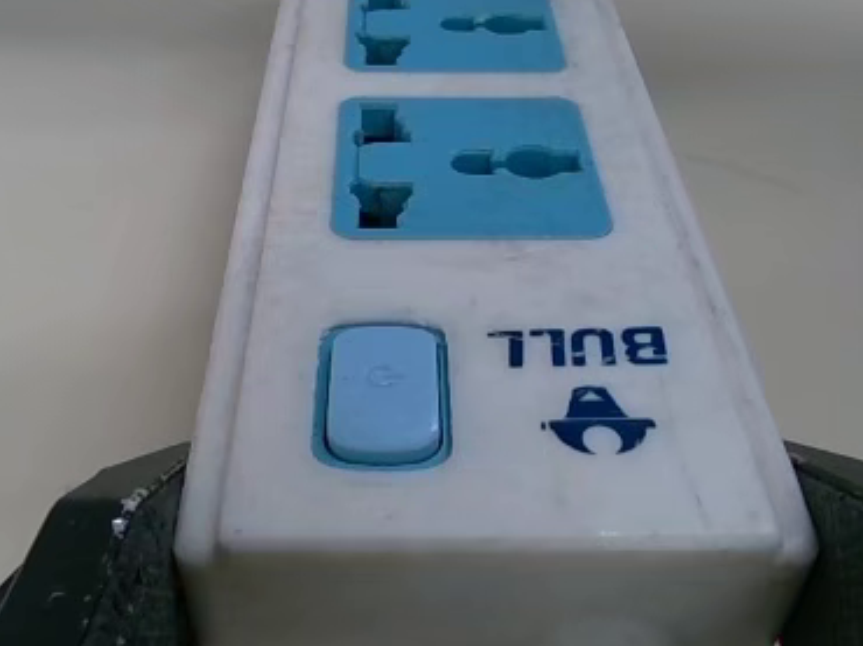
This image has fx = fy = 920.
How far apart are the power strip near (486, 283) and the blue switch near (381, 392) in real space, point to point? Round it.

2 cm

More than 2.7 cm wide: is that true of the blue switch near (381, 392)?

No

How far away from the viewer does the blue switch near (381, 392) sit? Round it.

9 cm

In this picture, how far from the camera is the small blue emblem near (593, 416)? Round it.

9 cm

